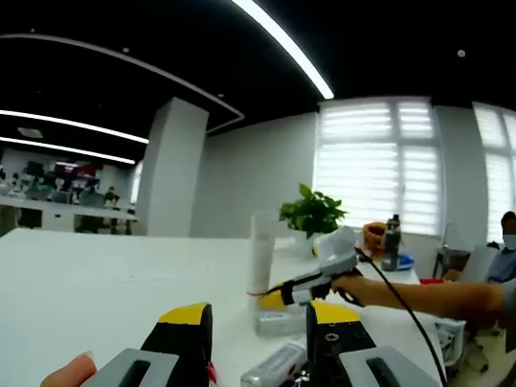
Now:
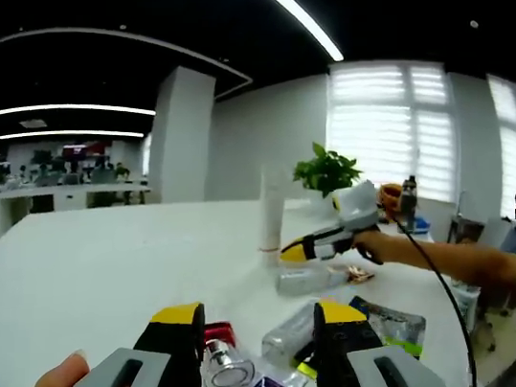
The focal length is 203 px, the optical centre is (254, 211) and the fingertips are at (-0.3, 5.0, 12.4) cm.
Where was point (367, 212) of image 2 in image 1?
[344, 257]
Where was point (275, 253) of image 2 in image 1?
[257, 296]
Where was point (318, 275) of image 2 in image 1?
[296, 318]
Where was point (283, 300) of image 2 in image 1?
[262, 341]
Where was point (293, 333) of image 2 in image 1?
[269, 373]
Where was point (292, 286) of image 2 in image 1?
[272, 328]
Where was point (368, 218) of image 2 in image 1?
[345, 263]
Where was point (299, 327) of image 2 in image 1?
[275, 367]
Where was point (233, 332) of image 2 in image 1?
[214, 370]
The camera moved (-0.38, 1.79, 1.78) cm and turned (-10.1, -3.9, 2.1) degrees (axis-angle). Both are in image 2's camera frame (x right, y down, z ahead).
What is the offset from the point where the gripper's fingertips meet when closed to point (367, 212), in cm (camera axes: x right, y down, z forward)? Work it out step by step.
Same point in image 1: (344, 257)
Lens distortion: too large to triangulate
Depth by eye: about 29.8 cm
Right of the camera: about 18.6 cm
Down from the camera: about 0.1 cm
From the fingertips = (right, down, depth) - fingertips = (18.6, 0.1, 29.8) - (-0.3, 5.0, 12.4) = (18.9, -4.9, 17.4) cm
Between the fingers? no
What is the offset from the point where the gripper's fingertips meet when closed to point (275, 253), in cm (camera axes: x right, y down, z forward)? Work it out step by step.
Same point in image 1: (257, 296)
Lens distortion: small
Corrected for the turn = (257, 296) rotated by (10.1, 3.9, -2.1) degrees = (273, 256)
Parallax in y = 256 - 253 = 3 px, too small to triangulate
Depth by eye: about 35.7 cm
Right of the camera = (x - centre x) * depth / focal length = (275 - 254) * 35.7 / 203 = 3.7 cm
Down from the camera = (y - centre y) * depth / focal length = (253 - 211) * 35.7 / 203 = 7.4 cm
From the fingertips = (right, down, depth) - fingertips = (3.7, 7.4, 35.7) - (-0.3, 5.0, 12.4) = (4.0, 2.4, 23.3) cm
Between the fingers? no
